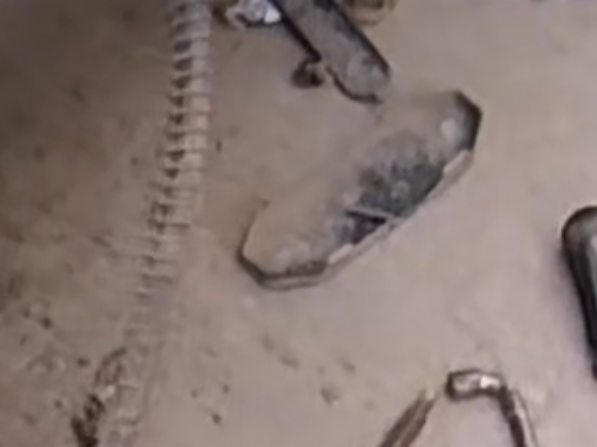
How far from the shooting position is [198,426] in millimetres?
596

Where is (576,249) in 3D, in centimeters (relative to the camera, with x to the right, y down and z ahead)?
(12.1, 1.1, 61.2)

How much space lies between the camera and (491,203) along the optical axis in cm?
64.1

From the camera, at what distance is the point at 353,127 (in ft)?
2.19

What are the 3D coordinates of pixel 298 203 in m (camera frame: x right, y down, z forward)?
(0.000, -0.009, 0.642)

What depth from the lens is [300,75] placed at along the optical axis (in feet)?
2.24

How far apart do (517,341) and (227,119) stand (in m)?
0.18

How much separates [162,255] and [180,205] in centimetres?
1.3

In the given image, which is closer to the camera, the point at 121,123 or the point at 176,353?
the point at 176,353

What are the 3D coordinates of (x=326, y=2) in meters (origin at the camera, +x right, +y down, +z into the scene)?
(0.014, -0.111, 0.698)

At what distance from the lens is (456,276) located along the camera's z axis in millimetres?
622

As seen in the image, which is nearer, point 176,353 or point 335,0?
point 176,353

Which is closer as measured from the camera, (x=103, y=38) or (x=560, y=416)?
(x=560, y=416)

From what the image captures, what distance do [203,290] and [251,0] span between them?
0.531ft

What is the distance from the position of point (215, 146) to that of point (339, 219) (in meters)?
0.07

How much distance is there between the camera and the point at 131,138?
2.214 feet

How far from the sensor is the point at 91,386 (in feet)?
1.98

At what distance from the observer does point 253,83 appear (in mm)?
684

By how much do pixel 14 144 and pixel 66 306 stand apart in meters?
0.10

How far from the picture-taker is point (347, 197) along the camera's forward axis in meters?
0.64

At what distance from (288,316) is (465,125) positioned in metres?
0.12
